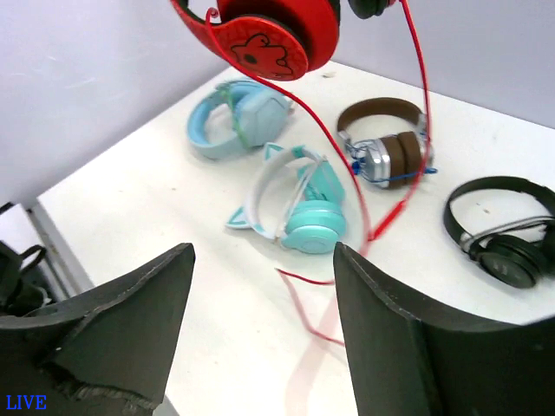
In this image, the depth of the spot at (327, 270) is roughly 48.4 cm.
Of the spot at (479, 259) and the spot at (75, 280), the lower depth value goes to the spot at (479, 259).
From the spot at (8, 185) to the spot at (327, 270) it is 68.2 cm.
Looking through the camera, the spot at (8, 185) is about 69.9 cm away.
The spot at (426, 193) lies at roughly 53.1 cm from the camera.
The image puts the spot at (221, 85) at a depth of 68.2 cm.
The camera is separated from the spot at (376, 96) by 70.1 cm.
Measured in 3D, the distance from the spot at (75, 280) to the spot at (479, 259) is 62.7 cm.
